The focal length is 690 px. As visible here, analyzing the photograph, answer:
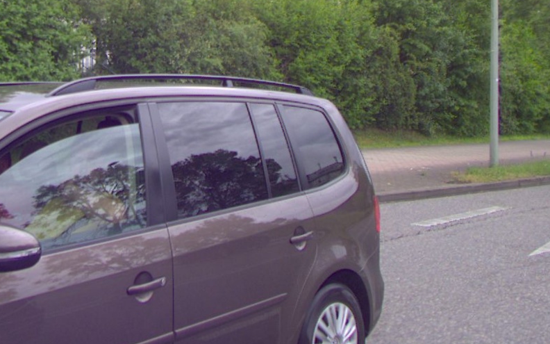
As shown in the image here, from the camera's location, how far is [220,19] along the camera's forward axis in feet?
69.0

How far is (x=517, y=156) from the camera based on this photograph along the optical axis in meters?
20.9

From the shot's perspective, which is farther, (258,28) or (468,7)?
(468,7)

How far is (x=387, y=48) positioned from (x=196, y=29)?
8.97m

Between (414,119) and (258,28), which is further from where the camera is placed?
(414,119)

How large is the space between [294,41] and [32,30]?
1065 centimetres

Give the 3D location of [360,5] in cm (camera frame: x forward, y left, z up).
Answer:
(2535, -295, 570)

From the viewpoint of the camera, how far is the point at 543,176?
54.9ft

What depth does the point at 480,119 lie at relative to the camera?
34049 millimetres

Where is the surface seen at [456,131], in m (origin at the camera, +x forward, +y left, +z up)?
(31.43, -7.37, 1.72)

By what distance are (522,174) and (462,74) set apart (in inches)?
605

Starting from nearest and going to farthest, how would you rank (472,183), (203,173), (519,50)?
(203,173) < (472,183) < (519,50)

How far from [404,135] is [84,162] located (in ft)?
81.5

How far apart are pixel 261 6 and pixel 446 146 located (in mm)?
7050

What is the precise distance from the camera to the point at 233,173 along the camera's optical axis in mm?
4040

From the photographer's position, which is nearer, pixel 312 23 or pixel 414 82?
pixel 312 23

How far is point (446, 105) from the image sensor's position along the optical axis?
3111 centimetres

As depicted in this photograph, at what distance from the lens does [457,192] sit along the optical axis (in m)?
13.4

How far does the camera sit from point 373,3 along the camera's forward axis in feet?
83.7

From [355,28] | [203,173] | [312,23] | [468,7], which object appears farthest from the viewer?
[468,7]

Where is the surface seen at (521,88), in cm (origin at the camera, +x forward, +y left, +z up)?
(3584, -1125, 392)

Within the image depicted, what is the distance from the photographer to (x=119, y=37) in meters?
19.3

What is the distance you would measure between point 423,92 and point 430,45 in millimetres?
1909
